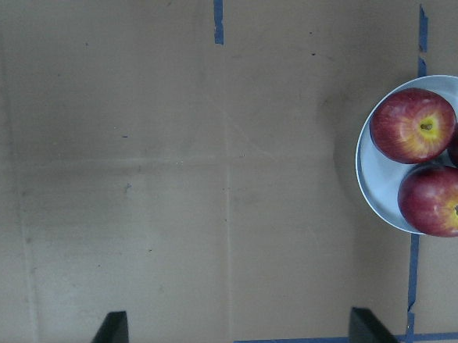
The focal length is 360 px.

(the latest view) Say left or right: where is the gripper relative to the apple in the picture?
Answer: left
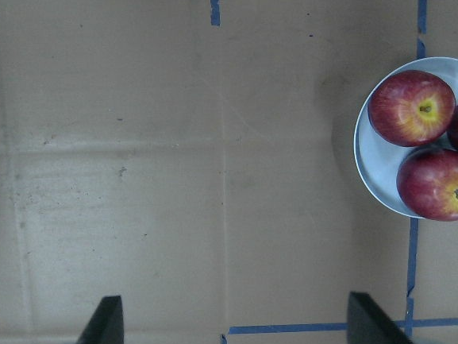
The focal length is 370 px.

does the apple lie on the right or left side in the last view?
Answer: right
